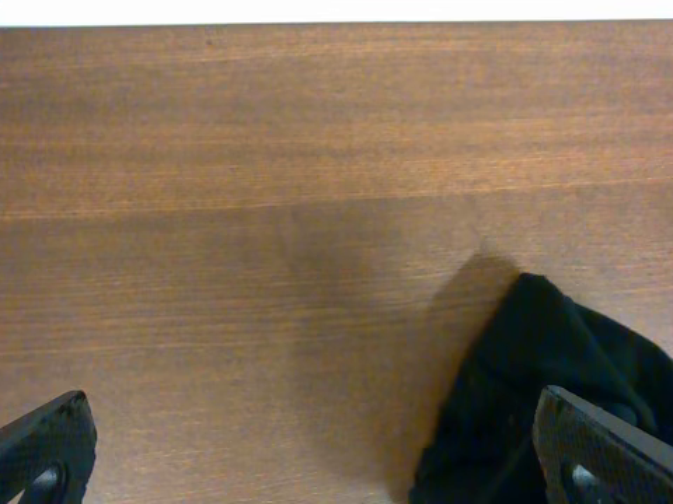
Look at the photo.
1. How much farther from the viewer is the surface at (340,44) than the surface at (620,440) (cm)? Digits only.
29.9
